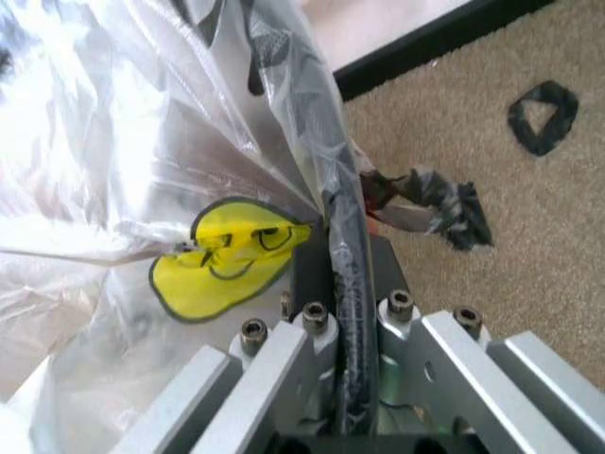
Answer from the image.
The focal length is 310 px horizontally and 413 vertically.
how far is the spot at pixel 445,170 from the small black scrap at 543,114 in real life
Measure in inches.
4.5
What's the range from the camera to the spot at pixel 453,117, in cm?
40.7
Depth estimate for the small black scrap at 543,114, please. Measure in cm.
35.8
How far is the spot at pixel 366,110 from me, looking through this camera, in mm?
468
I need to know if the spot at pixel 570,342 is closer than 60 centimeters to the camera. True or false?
true
